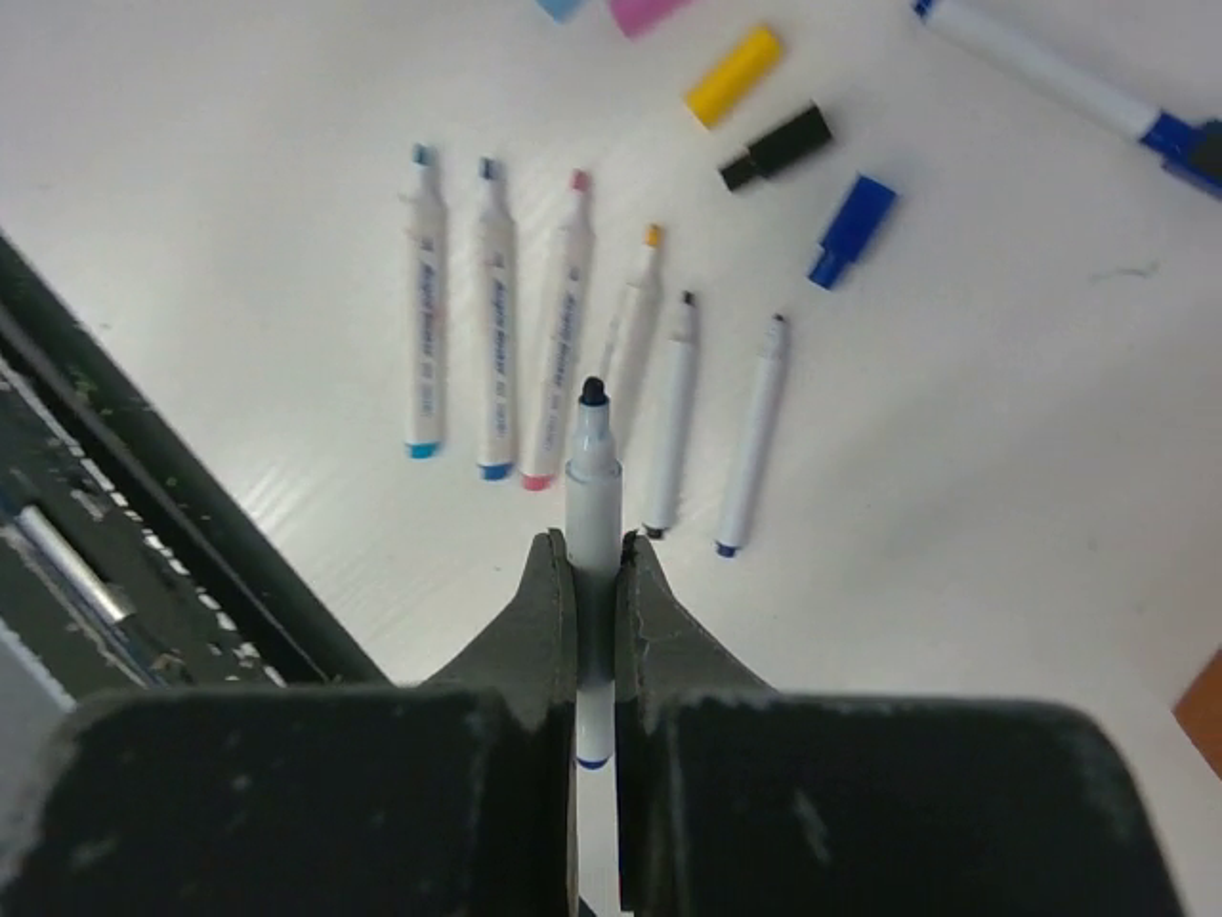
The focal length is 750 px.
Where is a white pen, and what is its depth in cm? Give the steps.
Location: (770, 377)
Opposite edges: (726, 557), (784, 321)
Span in pixels = sqrt((784 - 726)^2 + (557 - 321)^2) = 243 px
Actual span ≈ 8.2 cm
Depth = focal length * actual span / span in pixels = 750 * 8.2 / 243 = 25.3 cm
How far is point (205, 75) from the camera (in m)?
0.274
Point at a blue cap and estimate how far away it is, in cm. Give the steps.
Location: (867, 205)
Opposite edges: (819, 285), (880, 184)
Span in pixels = sqrt((880 - 819)^2 + (285 - 184)^2) = 118 px
Actual span ≈ 3.3 cm
Depth = focal length * actual span / span in pixels = 750 * 3.3 / 118 = 21.0 cm
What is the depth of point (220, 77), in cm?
27.2
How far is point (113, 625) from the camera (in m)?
0.356
